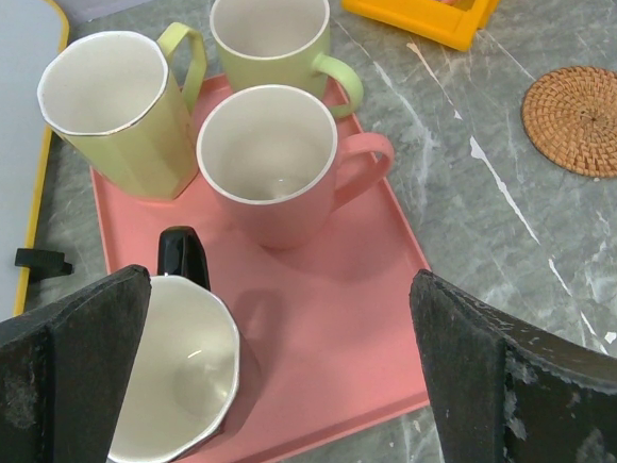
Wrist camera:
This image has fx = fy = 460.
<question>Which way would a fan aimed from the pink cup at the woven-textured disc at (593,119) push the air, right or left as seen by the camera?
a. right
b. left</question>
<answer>a.</answer>
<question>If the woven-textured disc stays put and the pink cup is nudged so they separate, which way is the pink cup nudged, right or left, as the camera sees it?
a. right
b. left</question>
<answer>b.</answer>
